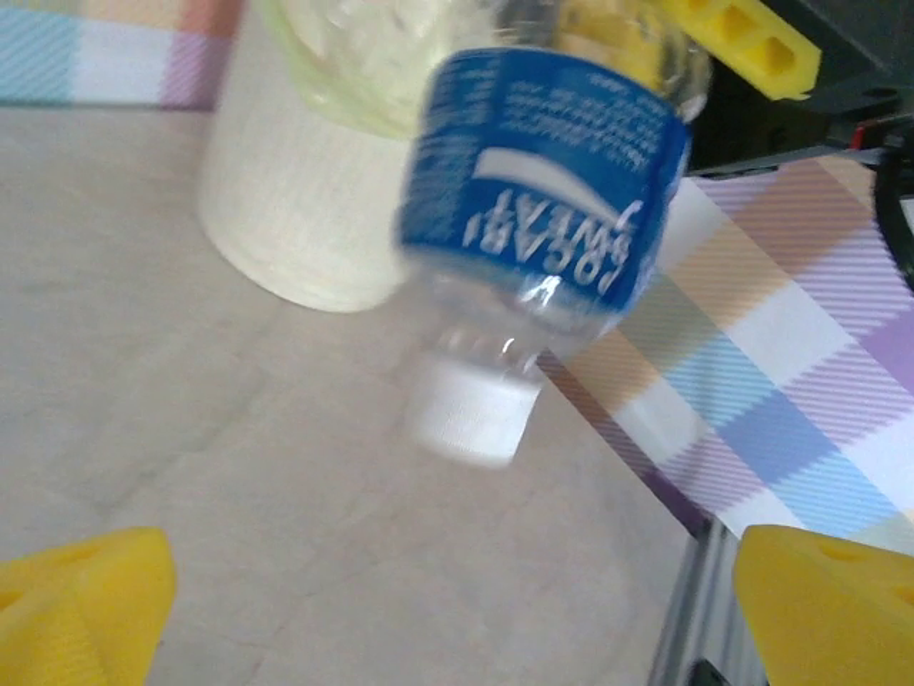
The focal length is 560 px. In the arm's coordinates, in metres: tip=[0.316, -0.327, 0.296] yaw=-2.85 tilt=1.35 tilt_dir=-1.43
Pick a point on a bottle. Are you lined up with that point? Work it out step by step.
Bottle: pixel (551, 229)
Spot straight below the gripper: below the image
Gap right in the image ≈ 0.002 m
Gap up in the image ≈ 0.056 m
Image right, in the arm's axes = (cos(yaw), sin(yaw)) = (cos(-2.85), sin(-2.85)) = (-0.958, -0.287)
Image up, in the arm's axes = (-sin(yaw), cos(yaw)) = (0.287, -0.958)
Move = gap right × image right + gap up × image up = 0.002 × (-0.958, -0.287) + 0.056 × (0.287, -0.958) = (0.014, -0.054) m
Goal = tip + move = (0.316, -0.327) + (0.014, -0.054) = (0.330, -0.381) m
Distance to move = √(0.014² + (-0.054)²) = 0.056 m
Lined up (within 0.02 m)? 0.056 ≥ 0.02, so no
